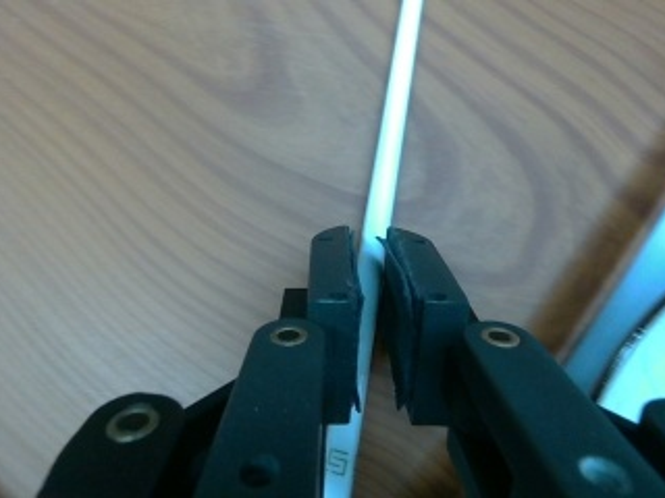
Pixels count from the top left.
The image puts pixel column 306, row 231 at a depth of 12 cm.
The distance from the camera to pixel column 645, row 301 is 11 cm.
In the comparison between pixel column 641, row 98 and pixel column 514, row 374, the closer to the camera is pixel column 514, row 374.
Pixel column 603, row 277 sits 11 cm from the camera.
A straight line from pixel column 514, row 374 to pixel column 603, row 277 would be 7 cm long.
